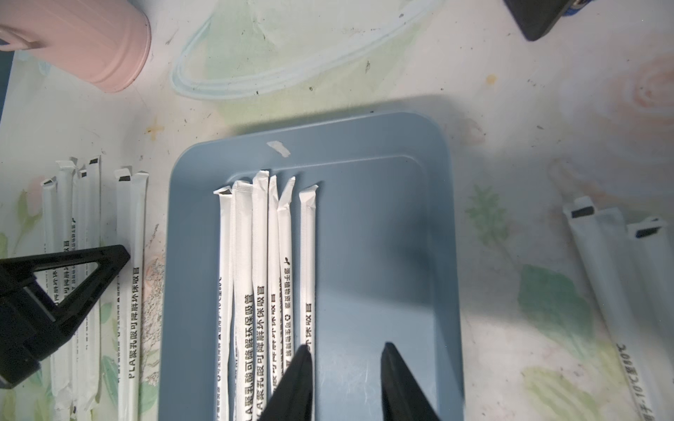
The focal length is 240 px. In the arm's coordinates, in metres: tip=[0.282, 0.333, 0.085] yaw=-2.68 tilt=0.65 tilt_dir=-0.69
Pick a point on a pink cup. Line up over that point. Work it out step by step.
Pink cup: pixel (90, 37)
Where the gripper would land: (370, 310)
Gap right in the picture ≈ -0.241 m
Gap up in the picture ≈ 0.209 m
Picture right, in the arm's axes = (cos(yaw), sin(yaw)) = (cos(-2.68), sin(-2.68)) = (-0.895, -0.445)
Picture up, in the arm's axes = (-sin(yaw), cos(yaw)) = (0.445, -0.895)
Move = gap right × picture right + gap up × picture up = -0.241 × (-0.895, -0.445) + 0.209 × (0.445, -0.895) = (0.309, -0.080) m
Goal = tip + move = (0.282, 0.333) + (0.309, -0.080) = (0.591, 0.253) m
Distance to move = √(0.309² + (-0.080)²) = 0.319 m
Lined up already (within 0.02 m)? 0.319 ≥ 0.02, so no
